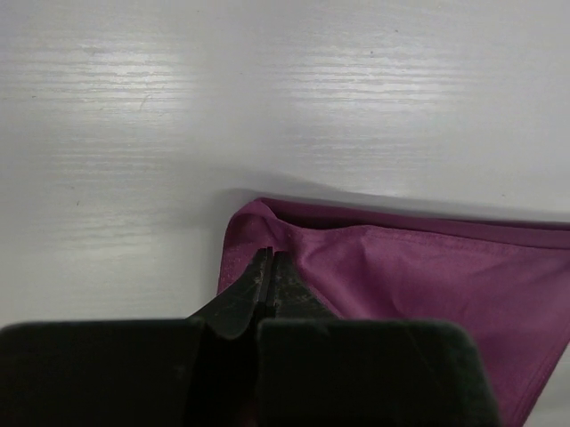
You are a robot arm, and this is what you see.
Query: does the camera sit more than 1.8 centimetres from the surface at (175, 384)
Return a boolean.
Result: True
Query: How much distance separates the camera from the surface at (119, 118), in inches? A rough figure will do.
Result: 6
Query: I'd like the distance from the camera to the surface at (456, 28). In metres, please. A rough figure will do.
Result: 0.15
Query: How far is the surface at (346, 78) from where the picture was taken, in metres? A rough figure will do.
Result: 0.15
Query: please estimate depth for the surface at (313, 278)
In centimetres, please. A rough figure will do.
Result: 18
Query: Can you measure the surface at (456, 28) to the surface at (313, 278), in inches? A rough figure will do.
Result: 5
